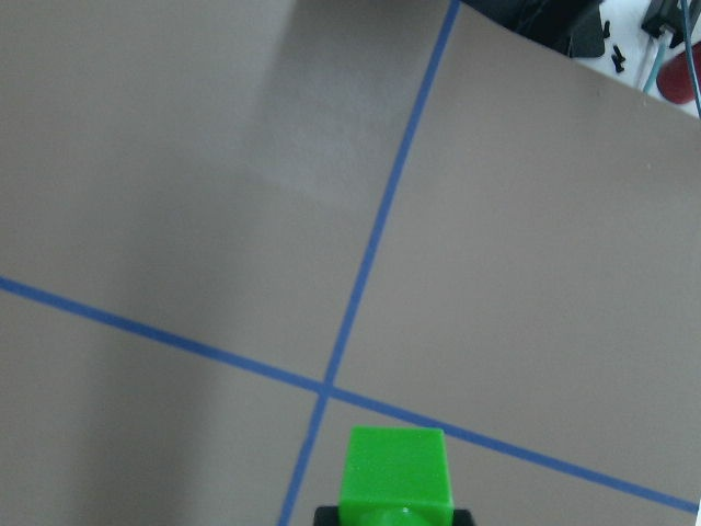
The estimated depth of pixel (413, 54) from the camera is 50.5 cm.
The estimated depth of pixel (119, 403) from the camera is 41.9 cm.
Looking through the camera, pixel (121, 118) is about 44.5 cm away.
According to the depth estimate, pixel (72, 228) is 42.8 cm from the camera.
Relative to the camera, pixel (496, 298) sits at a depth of 49.2 cm.
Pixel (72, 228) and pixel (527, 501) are 47.7 cm apart.
